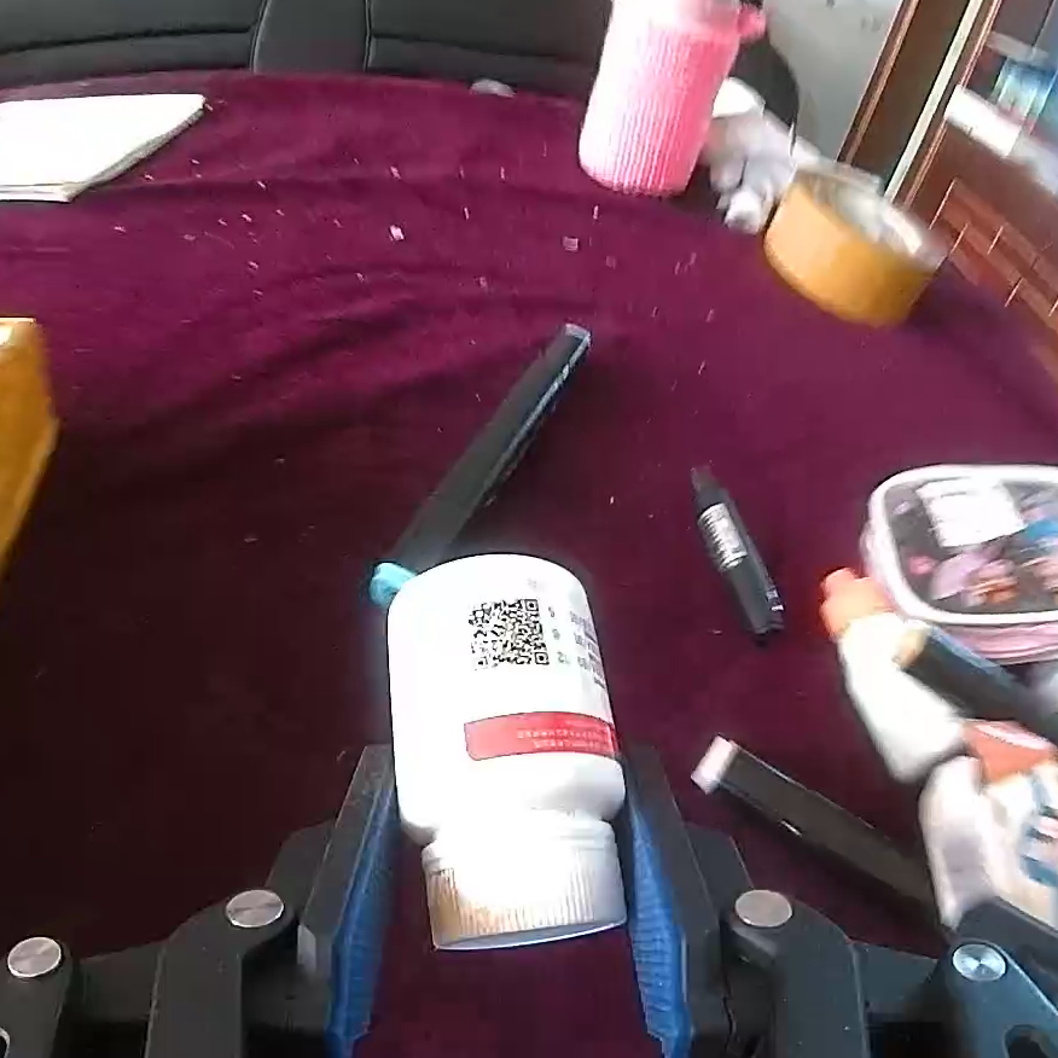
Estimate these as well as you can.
[request] Which side edge of the image is the pink bottle seen at x=675, y=35 not nearer to than the white bottle seen at x=500, y=711, right or left? Return JSON.
[reply] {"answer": "left"}
[request] Which is nearer to bumping into the top border of the picture: the pink bottle seen at x=675, y=35 or the white bottle seen at x=500, y=711? Return JSON.
[reply] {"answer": "the pink bottle"}
[request] If this photo were mirrored horizontally, which would appear on the right, the pink bottle seen at x=675, y=35 or the white bottle seen at x=500, y=711? Return JSON.
[reply] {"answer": "the white bottle"}
